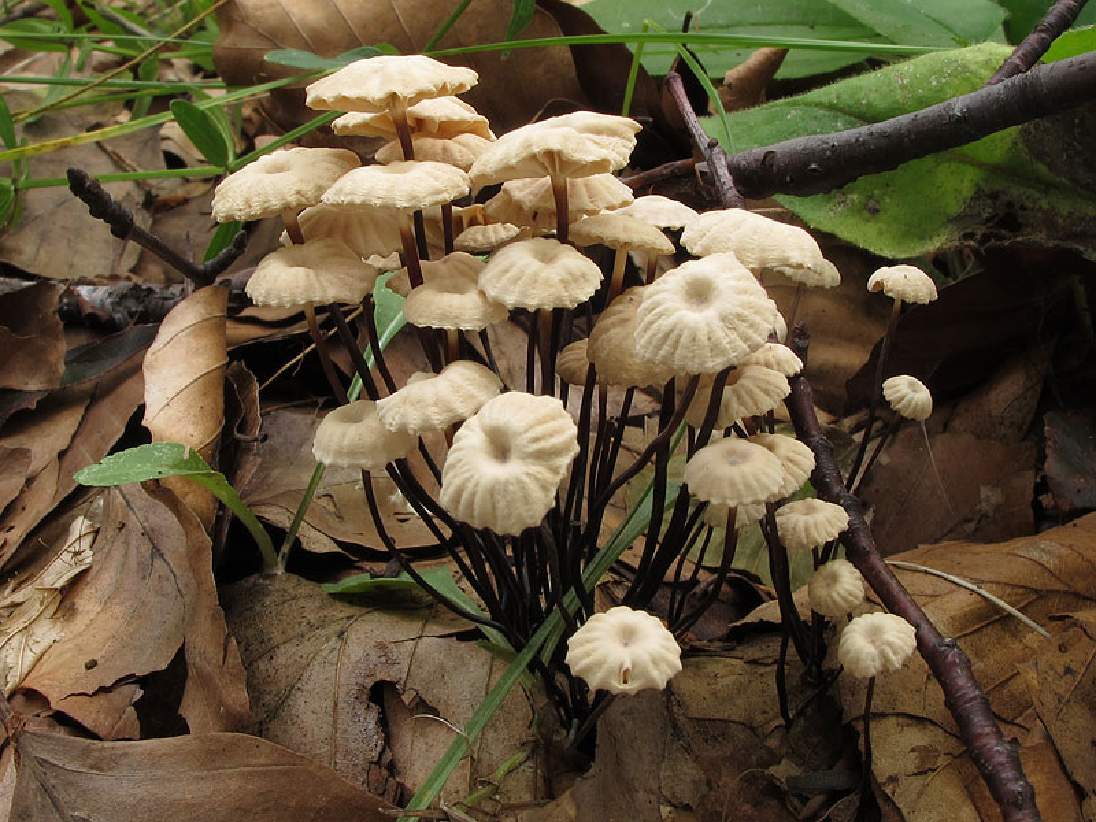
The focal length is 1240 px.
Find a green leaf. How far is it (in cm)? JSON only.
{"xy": [203, 132], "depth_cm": 13.5}
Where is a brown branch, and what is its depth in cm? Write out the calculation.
Pixel: (147, 237)
Opposite edges: (69, 187), (222, 271)
Apparent size = √((222 - 69)² + (271 - 187)²) = 175 px
Actual size ≈ 1.8 cm
Depth = focal length × actual size / apparent size = 1240 × 1.8 / 175 = 12.8 cm
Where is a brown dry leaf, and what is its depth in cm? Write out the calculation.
Pixel: (351, 678)
Opposite edges: (228, 618), (534, 780)
Apparent size = √((534 - 228)² + (780 - 618)²) = 346 px
Actual size ≈ 3.2 cm
Depth = focal length × actual size / apparent size = 1240 × 3.2 / 346 = 11.5 cm
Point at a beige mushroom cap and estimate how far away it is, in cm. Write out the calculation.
Pixel: (388, 84)
Opposite edges: (304, 93), (476, 73)
Apparent size = √((476 - 304)² + (93 - 73)²) = 173 px
Actual size ≈ 1.4 cm
Depth = focal length × actual size / apparent size = 1240 × 1.4 / 173 = 10.0 cm
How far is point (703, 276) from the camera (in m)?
0.092
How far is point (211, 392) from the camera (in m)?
0.128
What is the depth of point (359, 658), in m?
0.116
